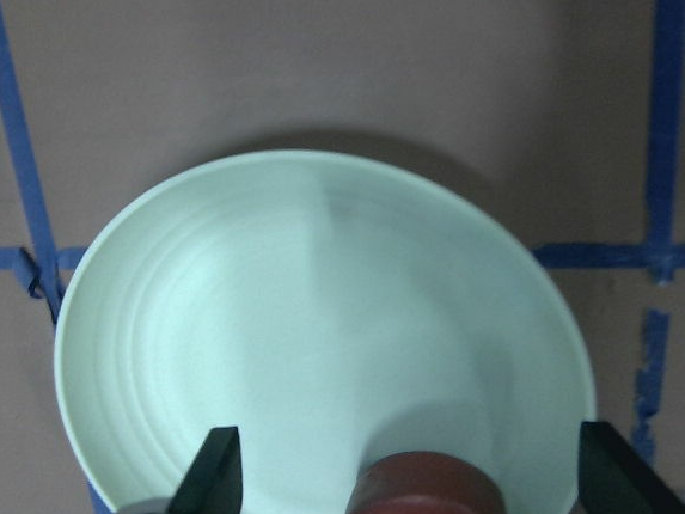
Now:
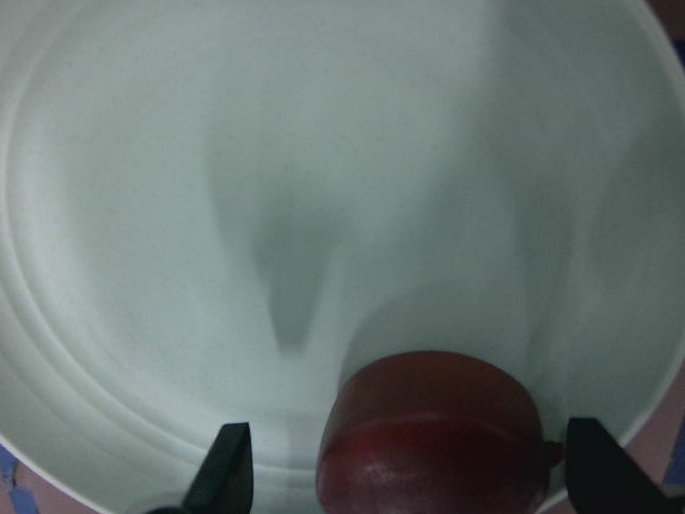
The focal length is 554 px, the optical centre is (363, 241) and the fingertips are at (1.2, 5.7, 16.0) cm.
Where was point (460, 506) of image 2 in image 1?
out of view
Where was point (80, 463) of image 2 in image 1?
out of view
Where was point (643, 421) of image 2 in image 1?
out of view
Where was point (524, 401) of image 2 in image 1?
[491, 490]
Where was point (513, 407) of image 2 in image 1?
[482, 494]
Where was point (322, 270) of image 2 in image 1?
[343, 392]
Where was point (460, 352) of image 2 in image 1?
[445, 452]
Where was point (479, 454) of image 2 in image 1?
out of view
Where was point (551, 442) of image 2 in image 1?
out of view
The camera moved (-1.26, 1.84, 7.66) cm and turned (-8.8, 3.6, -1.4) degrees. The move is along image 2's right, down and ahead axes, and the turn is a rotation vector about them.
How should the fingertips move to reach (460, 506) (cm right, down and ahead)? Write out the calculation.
Same point in image 1: out of view, so can't triangulate
Depth by eye ≈ 14.6 cm
Right of the camera = (x - centre x) × depth / focal length = (460 - 363) × 14.6 / 554 = 2.6 cm
Down from the camera = (y - centre y) × depth / focal length = (506 - 241) × 14.6 / 554 = 7.0 cm
From the fingertips = (right, down, depth) - fingertips = (2.6, 7.0, 14.6) - (1.2, 5.7, 16.0) = (1.4, 1.3, -1.4) cm
Would the fingertips close on that exact spot? maybe
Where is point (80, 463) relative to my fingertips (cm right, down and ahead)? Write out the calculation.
Same point in image 1: out of view, so can't triangulate
Depth by eye ≈ 17.1 cm
Right of the camera = (x - centre x) × depth / focal length = (80 - 363) × 17.1 / 554 = -8.7 cm
Down from the camera = (y - centre y) × depth / focal length = (463 - 241) × 17.1 / 554 = 6.9 cm
From the fingertips = (right, down, depth) - fingertips = (-8.7, 6.9, 17.1) - (1.2, 5.7, 16.0) = (-9.9, 1.2, 1.1) cm
Would the fingertips close on that exact spot? no
